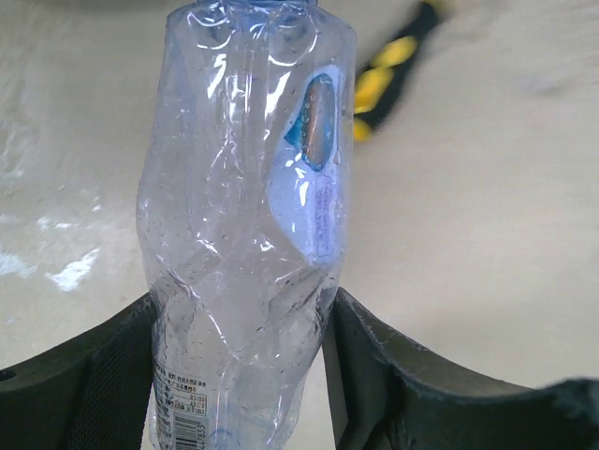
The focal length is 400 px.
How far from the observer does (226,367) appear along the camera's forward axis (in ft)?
0.412

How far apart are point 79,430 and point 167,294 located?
61mm

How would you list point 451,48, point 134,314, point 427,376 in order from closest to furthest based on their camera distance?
1. point 427,376
2. point 134,314
3. point 451,48

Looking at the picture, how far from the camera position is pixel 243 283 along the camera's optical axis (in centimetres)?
13.0

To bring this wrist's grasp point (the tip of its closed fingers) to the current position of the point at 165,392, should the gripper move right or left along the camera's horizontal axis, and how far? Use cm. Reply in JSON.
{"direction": "left", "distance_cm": 2.3}

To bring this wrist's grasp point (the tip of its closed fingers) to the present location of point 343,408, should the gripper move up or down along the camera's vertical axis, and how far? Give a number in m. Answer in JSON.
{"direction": "down", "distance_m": 0.024}

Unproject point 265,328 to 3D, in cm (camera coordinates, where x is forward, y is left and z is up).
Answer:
(12.9, 1.1, -3.3)

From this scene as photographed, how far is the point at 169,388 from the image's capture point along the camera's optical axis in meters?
0.123

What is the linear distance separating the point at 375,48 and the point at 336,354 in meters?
0.205

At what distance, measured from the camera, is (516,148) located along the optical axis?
277 millimetres

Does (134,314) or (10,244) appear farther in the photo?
(10,244)

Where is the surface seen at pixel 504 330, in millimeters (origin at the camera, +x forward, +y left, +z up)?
(274, -135, -70)

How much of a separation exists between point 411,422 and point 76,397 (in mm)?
58

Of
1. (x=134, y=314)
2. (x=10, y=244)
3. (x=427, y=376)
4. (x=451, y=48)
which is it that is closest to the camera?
(x=427, y=376)

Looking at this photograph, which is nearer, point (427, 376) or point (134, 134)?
point (427, 376)

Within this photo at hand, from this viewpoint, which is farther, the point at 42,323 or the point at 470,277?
the point at 470,277

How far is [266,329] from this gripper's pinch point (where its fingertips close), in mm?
21

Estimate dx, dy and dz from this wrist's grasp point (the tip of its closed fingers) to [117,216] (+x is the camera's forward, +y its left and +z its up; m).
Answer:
(0.073, 0.084, 0.031)

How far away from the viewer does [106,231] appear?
21.9 cm

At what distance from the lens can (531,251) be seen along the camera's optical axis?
279mm

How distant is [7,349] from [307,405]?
0.174 m

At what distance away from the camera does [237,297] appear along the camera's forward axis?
0.422 feet

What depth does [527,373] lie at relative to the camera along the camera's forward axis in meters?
0.278

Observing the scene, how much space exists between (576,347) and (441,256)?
11.9 centimetres

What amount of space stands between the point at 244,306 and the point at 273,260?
0.058 ft

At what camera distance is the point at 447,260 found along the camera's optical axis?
0.871 ft

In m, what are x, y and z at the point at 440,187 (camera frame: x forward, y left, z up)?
(0.264, -0.089, 0.024)
